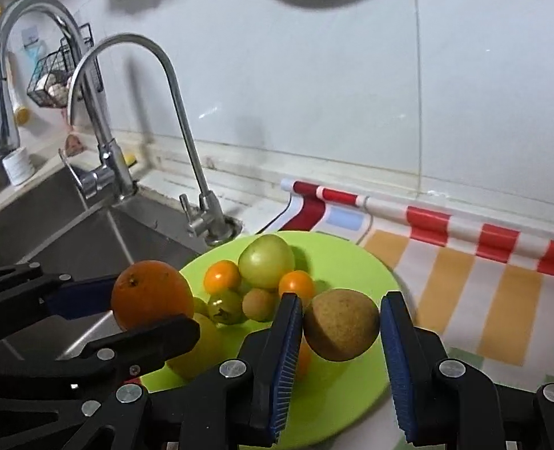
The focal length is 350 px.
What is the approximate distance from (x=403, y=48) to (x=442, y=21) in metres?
0.043

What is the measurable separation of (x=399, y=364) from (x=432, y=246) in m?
0.266

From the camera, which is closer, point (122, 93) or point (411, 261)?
point (411, 261)

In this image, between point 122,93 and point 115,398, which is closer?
point 115,398

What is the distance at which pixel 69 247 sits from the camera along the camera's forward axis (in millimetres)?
517

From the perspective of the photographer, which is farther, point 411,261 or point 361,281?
point 411,261

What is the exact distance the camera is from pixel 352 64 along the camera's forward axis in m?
0.298

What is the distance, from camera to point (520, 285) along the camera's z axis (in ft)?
0.828

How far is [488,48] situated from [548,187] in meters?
0.132

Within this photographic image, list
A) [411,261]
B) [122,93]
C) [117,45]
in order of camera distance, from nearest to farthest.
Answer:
[411,261] → [117,45] → [122,93]

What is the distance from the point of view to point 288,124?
0.393 metres

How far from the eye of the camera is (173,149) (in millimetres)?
576

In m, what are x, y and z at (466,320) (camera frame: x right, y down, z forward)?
(0.147, 0.078, 0.244)

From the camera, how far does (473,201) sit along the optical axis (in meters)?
0.292

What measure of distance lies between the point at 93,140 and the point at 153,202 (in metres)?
0.445

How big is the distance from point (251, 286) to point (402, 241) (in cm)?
15.7

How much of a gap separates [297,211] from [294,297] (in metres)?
0.308

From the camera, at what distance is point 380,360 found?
22.1cm

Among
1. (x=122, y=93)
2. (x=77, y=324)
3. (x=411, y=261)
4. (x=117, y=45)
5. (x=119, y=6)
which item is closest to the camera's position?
(x=411, y=261)

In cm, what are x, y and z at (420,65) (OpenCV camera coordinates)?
(11.7, -13.5, 25.7)

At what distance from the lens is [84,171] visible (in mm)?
772

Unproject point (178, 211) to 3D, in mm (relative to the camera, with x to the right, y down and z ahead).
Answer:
(-148, -19, 514)

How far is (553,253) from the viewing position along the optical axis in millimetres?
234
